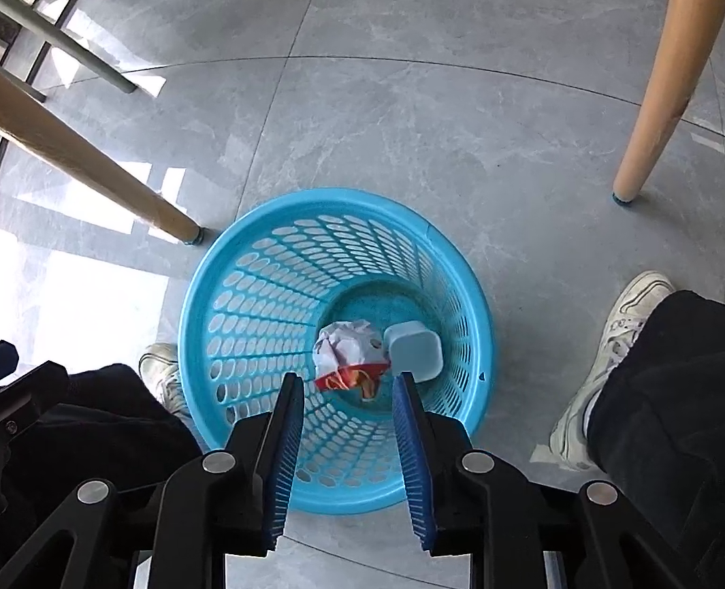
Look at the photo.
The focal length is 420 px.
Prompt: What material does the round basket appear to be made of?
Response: The basket appears to be made of plastic.

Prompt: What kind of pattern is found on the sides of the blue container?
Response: Rows of open holes

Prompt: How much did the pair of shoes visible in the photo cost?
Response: The price of the shoes cannot be determined from the photo.

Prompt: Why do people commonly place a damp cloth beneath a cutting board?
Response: A damp cloth helps to keep the cutting board from slipping while food is being cut.

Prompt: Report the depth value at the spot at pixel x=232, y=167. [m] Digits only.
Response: 0.660

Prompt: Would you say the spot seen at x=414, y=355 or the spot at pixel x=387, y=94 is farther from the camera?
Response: spot at pixel x=387, y=94

